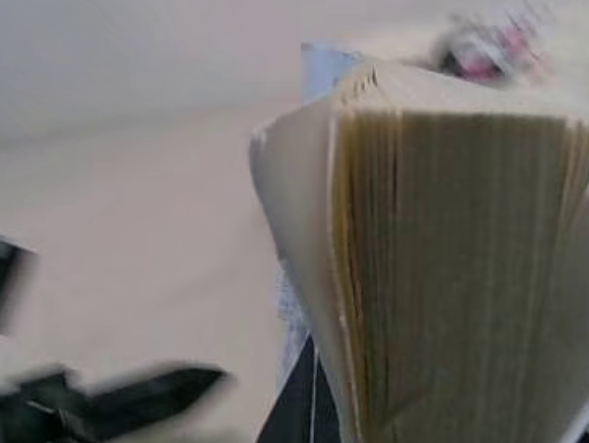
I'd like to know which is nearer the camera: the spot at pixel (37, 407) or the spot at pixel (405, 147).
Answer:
the spot at pixel (405, 147)
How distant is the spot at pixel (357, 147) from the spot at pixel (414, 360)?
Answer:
22 mm
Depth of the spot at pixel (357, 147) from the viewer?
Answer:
61 mm
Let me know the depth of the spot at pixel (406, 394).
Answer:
62 mm
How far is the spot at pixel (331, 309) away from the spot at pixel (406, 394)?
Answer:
11 mm
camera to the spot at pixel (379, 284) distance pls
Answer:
62 mm
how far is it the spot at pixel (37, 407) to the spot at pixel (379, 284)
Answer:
312 mm
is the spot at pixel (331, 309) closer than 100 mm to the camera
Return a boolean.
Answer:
true
